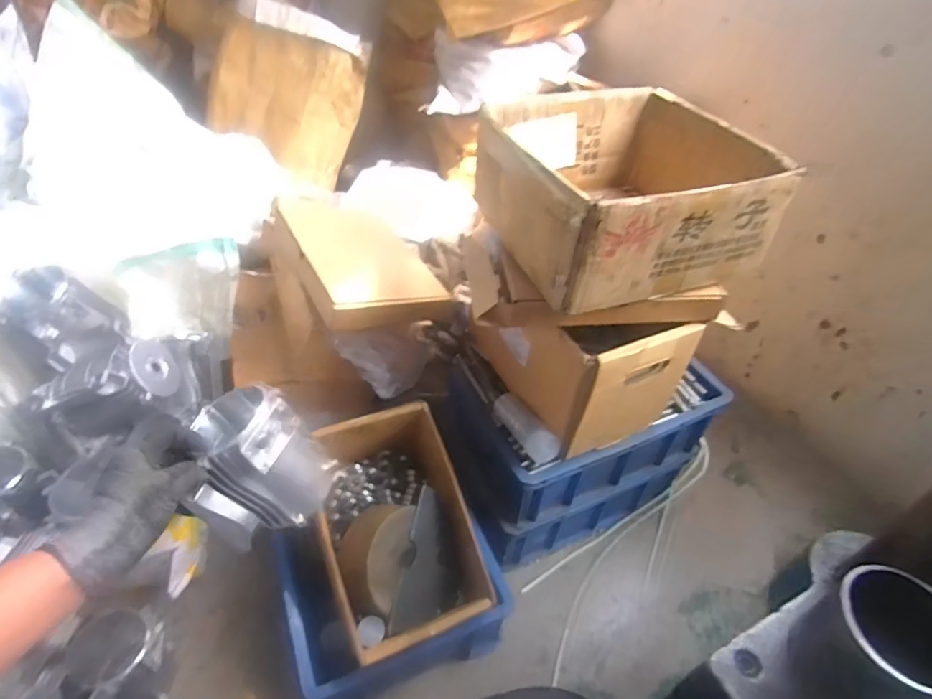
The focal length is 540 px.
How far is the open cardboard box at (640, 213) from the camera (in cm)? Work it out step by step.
Edges: (476, 171), (805, 171)
True span ≈ 42.4 cm
Span in pixels = 805 - 476 = 329 px
Distance = focal length * true span / span in pixels = 540 * 42.4 / 329 = 69.6 cm
